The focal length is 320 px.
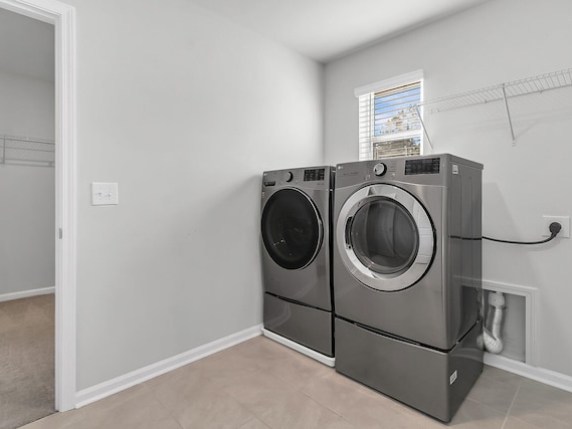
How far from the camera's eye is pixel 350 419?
150cm

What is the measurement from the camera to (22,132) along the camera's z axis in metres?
3.43

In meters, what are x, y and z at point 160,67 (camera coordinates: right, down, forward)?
(-0.75, -0.87, 1.91)

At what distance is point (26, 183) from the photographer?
349cm

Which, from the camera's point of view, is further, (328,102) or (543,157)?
(328,102)

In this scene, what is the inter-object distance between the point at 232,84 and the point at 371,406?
2.17 m

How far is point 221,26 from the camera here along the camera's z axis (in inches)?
86.3

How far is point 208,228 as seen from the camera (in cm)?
216

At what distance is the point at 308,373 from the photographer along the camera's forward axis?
6.27ft

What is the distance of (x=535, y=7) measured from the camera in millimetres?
1792

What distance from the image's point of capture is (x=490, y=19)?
195 centimetres

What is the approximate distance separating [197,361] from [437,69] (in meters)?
2.56

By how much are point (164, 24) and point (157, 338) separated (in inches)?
73.9

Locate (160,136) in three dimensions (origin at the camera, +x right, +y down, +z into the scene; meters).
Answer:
(-0.75, -0.47, 1.92)

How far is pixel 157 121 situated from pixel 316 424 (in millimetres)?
1829

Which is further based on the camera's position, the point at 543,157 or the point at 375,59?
the point at 375,59

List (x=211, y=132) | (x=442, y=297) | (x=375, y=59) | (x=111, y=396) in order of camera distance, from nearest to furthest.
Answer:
(x=442, y=297)
(x=111, y=396)
(x=211, y=132)
(x=375, y=59)

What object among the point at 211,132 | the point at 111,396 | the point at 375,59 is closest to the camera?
the point at 111,396

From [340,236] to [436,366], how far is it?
0.79 meters

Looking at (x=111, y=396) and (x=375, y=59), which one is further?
(x=375, y=59)

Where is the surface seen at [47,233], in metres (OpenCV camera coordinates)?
(-2.65, 0.21, 3.62)

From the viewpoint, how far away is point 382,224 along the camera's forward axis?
5.50ft

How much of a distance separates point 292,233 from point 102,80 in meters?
1.42
